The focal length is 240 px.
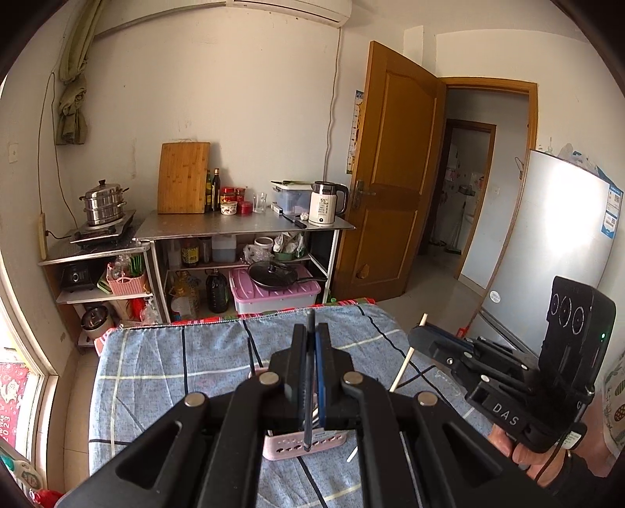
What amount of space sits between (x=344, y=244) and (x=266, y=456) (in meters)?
1.395

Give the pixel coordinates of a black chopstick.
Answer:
(309, 391)

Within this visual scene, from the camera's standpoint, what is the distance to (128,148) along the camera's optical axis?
3.333 ft

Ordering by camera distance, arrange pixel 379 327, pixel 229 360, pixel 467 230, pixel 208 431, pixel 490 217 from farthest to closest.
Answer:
1. pixel 467 230
2. pixel 490 217
3. pixel 379 327
4. pixel 229 360
5. pixel 208 431

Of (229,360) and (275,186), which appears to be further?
(275,186)

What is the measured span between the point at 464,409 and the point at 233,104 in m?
1.757

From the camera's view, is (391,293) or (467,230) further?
(467,230)

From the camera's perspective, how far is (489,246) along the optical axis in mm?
2224

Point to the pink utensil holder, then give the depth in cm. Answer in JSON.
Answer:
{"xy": [298, 446], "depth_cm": 29.9}

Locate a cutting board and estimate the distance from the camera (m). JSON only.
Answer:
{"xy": [183, 178], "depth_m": 1.224}

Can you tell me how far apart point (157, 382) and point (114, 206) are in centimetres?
104.2

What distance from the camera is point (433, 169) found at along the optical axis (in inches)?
63.01

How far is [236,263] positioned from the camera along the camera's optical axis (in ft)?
4.956

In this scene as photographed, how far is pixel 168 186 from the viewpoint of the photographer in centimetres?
120.7

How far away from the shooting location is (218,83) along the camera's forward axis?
3.523ft

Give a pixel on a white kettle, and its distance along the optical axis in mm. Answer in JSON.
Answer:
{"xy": [324, 203], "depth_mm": 1264}

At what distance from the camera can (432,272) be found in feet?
9.013

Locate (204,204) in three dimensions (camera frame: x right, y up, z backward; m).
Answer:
(-0.638, 0.387, -1.329)

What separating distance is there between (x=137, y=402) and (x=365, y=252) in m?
1.599

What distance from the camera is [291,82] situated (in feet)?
4.061

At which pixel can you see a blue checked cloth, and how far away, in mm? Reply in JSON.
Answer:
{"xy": [164, 364], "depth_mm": 421}

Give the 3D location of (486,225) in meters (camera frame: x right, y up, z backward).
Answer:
(2.079, 0.509, -2.224)

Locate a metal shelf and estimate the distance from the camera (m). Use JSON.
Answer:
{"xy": [242, 227], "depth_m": 1.194}
